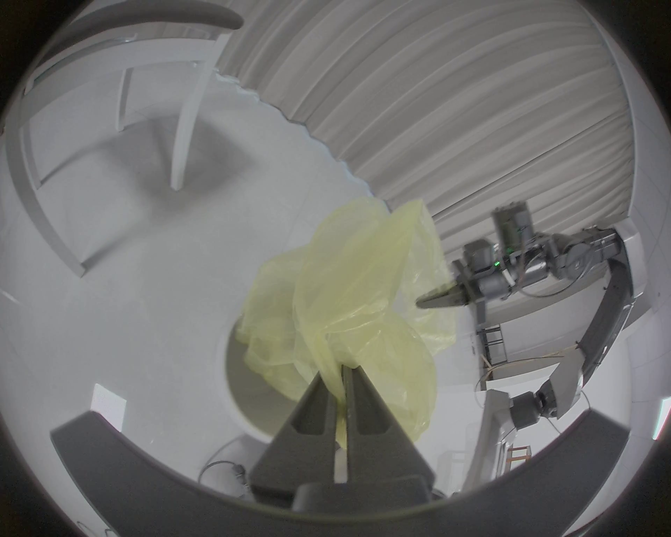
Query: What's the straight distance from the spot at pixel (366, 164) over to the spot at pixel (451, 252) (cm)? Round it. Tell me briefly.
Result: About 125cm.
Query: Between the spot at pixel (468, 137) and the spot at pixel (240, 164), how far is it (cm)? Round it. Tell me briefly.
Result: Approximately 126cm.
Query: Looking at this photo, what's the depth of the spot at pixel (467, 192) (cm)? Round it. Tell me briefly.
Result: I'd estimate 110cm.
Query: depth from camera for the spot at pixel (468, 137)
Use cm. Round it. Tell me briefly.
Result: Somewhere near 80cm.
Query: Which has the lower depth value, the spot at pixel (246, 129) or the spot at pixel (451, 252)? Tell me briefly.
Result: The spot at pixel (246, 129), it seems.
Query: Estimate how far from the lens the spot at pixel (366, 164) is. Use cm. Round it. Tell me briefly.
Result: The depth is 111cm.
Query: How far into the scene is the spot at pixel (240, 164), counting from the camera (cm)? Round it. Tell me briefly.
Result: It's 57cm away.
